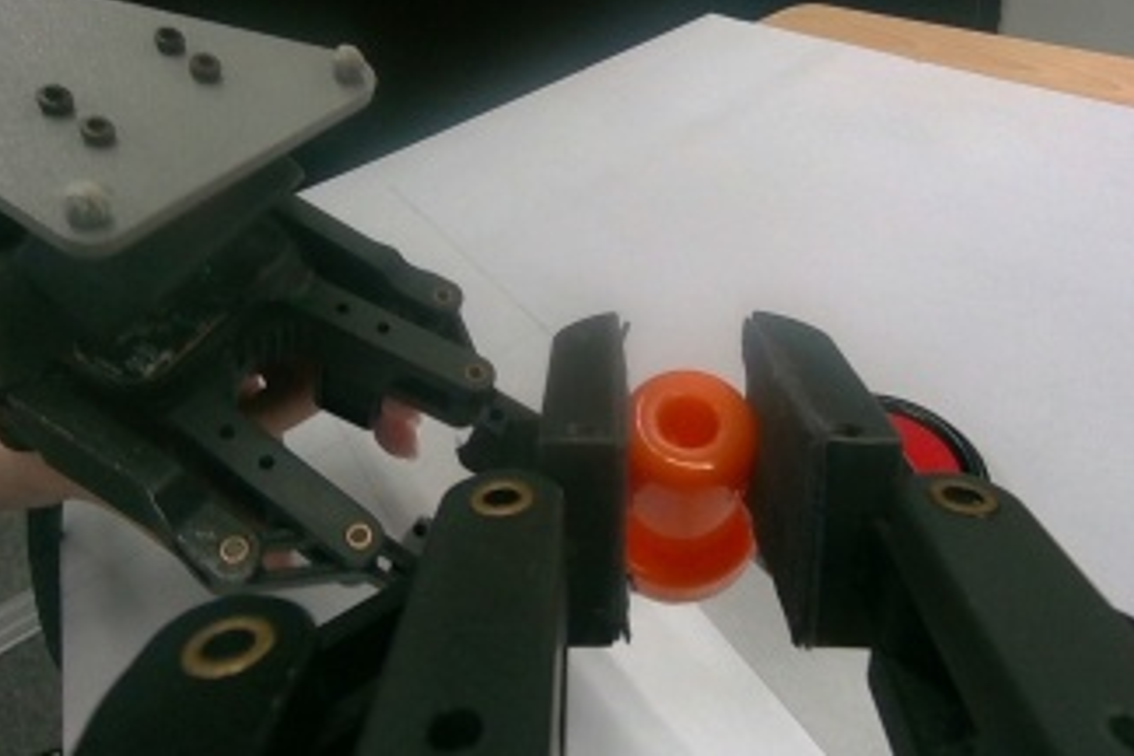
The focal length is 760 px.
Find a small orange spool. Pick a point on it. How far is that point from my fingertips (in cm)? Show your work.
Where the fingertips would meet: at (678, 379), depth: about 11.2 cm
Small orange spool: at (694, 432), depth: about 9.6 cm
Forward = object depth - fingertip depth = 9.6 - 11.2 = -1.6 cm
Right of the fingertips: about 0.1 cm
Down from the fingertips: about 0.6 cm
Distance = sqrt(forward^2 + right^2 + down^2) = sqrt((-1.6)^2 + 0.1^2 + 0.6^2) = 1.7 cm
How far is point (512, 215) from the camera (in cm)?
40.9
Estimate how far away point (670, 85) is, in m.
0.50
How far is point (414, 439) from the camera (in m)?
0.21
